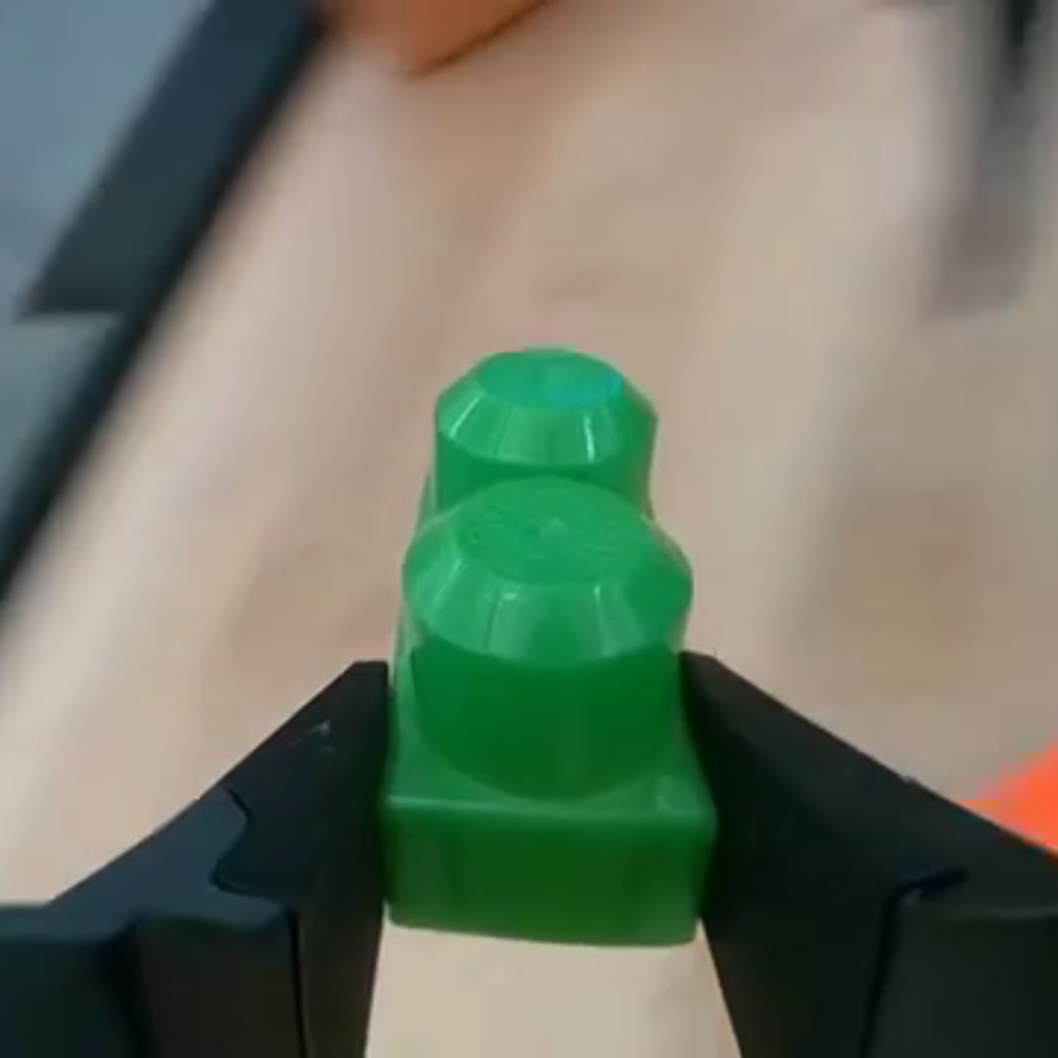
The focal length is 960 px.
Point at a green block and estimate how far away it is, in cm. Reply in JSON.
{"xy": [542, 636], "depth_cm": 7.8}
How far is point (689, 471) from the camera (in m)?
0.30
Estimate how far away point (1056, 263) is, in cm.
28.3
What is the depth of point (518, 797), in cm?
8.3
